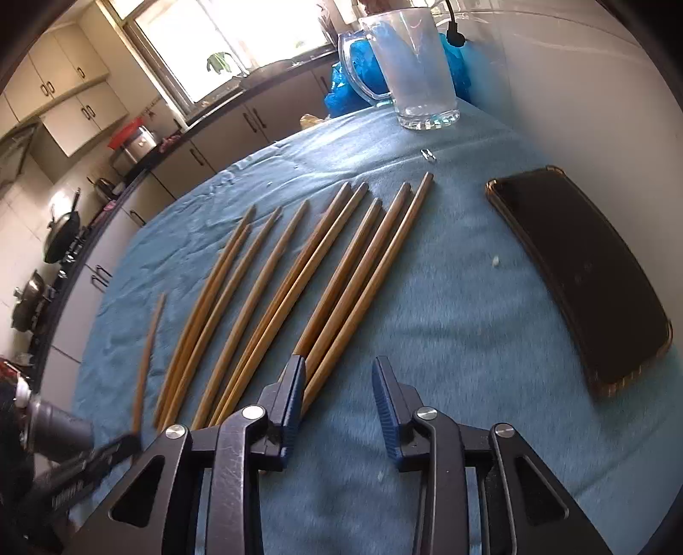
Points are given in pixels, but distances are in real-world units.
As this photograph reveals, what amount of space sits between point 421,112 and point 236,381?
0.32m

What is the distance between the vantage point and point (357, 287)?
0.16 metres

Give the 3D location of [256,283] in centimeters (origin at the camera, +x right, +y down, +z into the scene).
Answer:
(-6.0, -0.8, 19.0)

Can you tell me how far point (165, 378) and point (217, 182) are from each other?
13.25 inches

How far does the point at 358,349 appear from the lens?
0.14 m

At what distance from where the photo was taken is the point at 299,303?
6.75 inches

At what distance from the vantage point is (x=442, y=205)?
17.2cm

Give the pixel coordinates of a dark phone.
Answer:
(585, 278)

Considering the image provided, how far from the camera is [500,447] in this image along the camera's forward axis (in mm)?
58

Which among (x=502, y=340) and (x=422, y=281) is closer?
(x=502, y=340)

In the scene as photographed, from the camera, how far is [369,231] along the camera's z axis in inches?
7.15

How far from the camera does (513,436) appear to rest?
61mm

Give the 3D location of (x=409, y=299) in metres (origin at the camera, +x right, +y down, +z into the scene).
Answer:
(0.041, 0.003, 0.144)

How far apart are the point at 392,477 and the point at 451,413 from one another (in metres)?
0.04

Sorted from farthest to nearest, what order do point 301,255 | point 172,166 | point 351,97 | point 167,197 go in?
point 167,197
point 172,166
point 351,97
point 301,255

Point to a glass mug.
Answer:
(414,73)

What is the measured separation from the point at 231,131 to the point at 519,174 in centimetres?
138.6

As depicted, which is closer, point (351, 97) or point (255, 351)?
point (255, 351)

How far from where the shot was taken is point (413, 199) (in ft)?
0.60
